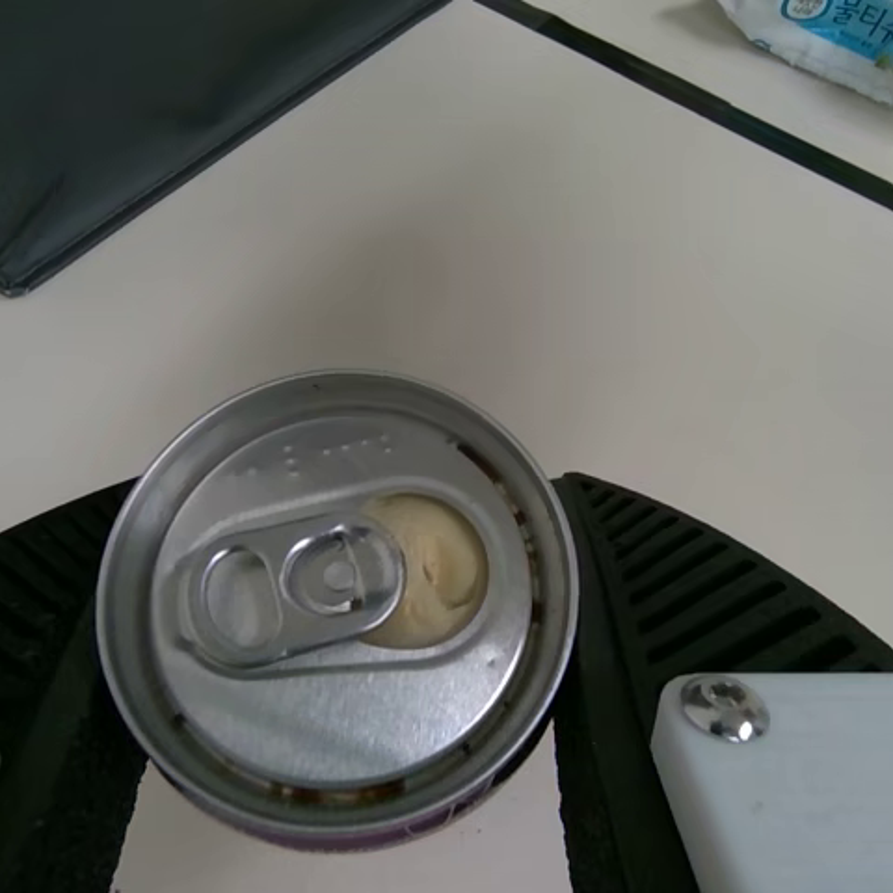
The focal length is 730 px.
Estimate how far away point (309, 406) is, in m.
0.099
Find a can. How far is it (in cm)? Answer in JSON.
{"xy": [291, 694], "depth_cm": 8.4}
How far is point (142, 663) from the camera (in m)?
0.086
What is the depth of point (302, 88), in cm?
32.6
